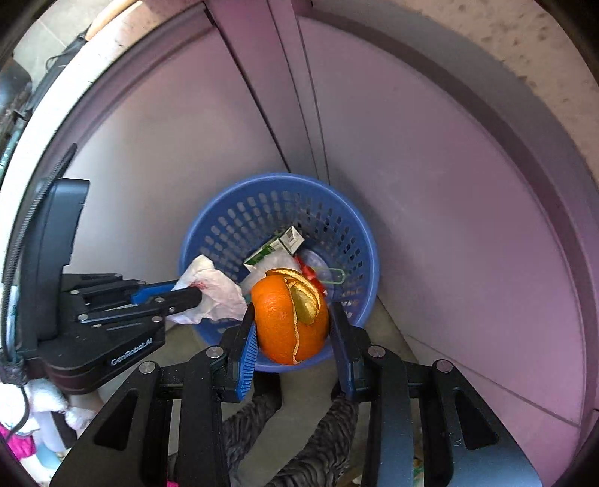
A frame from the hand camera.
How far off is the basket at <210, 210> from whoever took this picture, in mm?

It's 291 millimeters away.

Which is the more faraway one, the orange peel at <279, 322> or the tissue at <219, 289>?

The tissue is further away.

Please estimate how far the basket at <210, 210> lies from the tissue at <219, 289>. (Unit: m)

Somewhere around 0.148 meters.

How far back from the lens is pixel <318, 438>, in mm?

I'd estimate 386 millimeters.

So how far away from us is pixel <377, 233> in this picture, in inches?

12.4 inches.

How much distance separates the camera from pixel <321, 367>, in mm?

Its depth is about 714 millimeters.

